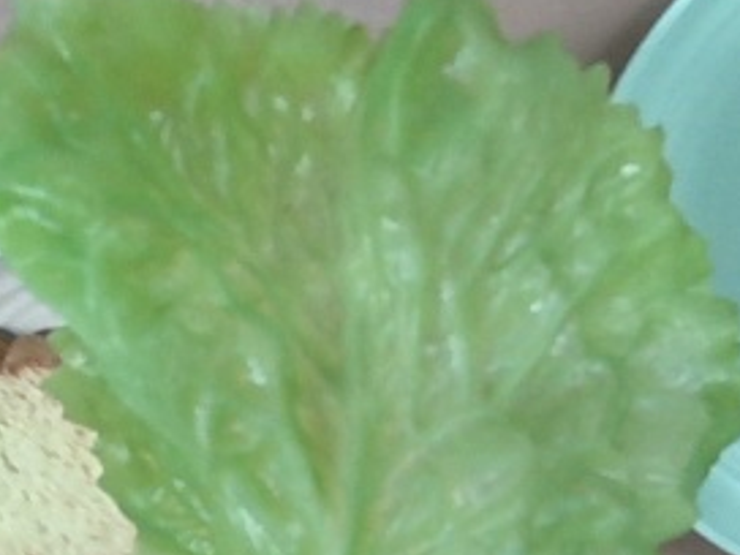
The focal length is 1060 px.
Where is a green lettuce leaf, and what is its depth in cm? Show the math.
Location: (401, 346)
Edges: (70, 408), (697, 237)
Size in pixels = sqrt((697 - 70)**2 + (408 - 237)**2) = 650 px
Real size ~ 8.8 cm
Depth = focal length * real size / size in pixels = 1060 * 8.8 / 650 = 14.4 cm
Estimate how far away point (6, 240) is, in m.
0.13
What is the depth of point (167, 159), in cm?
13.3
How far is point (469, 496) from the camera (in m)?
0.13
